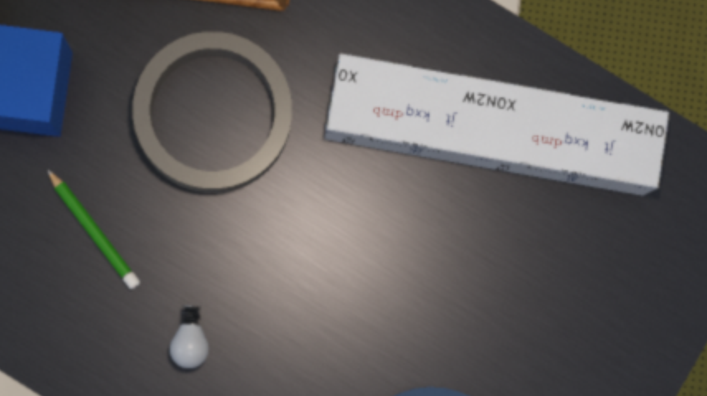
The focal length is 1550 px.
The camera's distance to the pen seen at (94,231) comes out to 941 millimeters.
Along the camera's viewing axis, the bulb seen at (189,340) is 922 millimeters out.
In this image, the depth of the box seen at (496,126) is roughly 933 millimeters.
